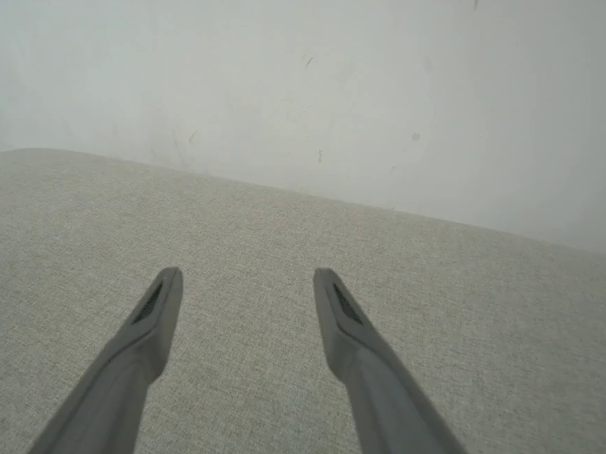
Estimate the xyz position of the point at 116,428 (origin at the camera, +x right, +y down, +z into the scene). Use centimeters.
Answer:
(-3.5, 3.9, 5.9)

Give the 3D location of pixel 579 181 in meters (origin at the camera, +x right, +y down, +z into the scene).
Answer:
(0.329, -0.055, 0.453)

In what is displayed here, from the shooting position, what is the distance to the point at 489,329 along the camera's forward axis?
0.790 feet

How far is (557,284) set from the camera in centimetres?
29.4

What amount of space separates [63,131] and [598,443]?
878 mm

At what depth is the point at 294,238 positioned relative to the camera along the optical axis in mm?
310

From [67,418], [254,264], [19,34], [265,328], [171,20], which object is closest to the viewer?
[67,418]

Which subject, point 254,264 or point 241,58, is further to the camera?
point 241,58

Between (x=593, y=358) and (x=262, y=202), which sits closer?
(x=593, y=358)

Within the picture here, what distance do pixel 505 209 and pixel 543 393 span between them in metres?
0.341

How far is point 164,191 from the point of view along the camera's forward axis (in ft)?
1.231

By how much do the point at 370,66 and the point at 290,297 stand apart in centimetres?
33.7

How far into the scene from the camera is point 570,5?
0.365 meters

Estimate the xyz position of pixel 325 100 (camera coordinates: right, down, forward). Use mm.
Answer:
(30, -175, 486)

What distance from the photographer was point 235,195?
0.378 metres

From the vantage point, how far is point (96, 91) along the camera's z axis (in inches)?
23.15

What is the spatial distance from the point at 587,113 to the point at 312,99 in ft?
1.025

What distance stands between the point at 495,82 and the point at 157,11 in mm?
460

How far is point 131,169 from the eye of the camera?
0.433 metres

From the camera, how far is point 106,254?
0.262m

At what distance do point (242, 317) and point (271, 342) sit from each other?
2.6 cm

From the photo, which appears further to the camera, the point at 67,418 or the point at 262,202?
the point at 262,202

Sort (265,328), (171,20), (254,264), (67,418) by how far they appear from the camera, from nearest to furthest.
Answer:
(67,418) < (265,328) < (254,264) < (171,20)
